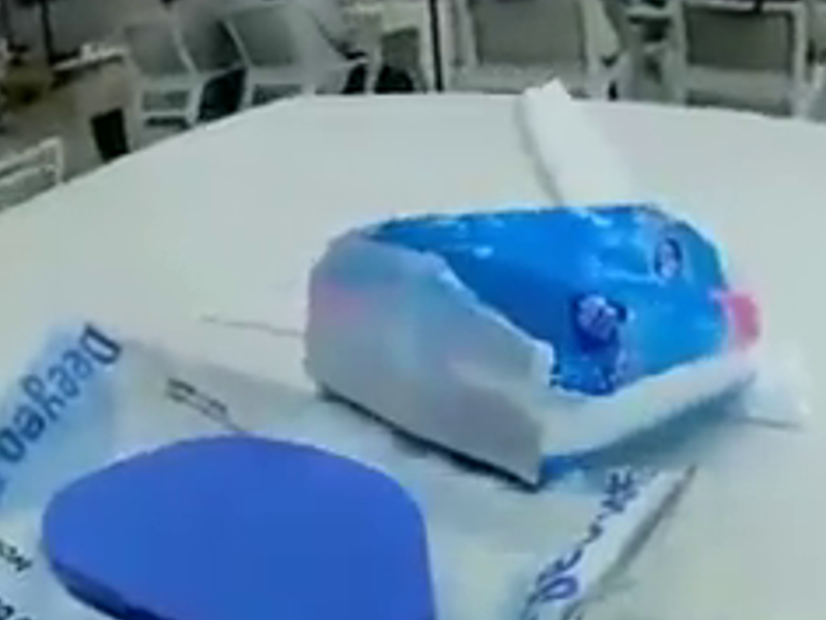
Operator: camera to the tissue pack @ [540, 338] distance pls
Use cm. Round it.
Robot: 21 cm, roughly.
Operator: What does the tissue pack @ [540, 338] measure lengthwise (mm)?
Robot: Probably 157 mm.
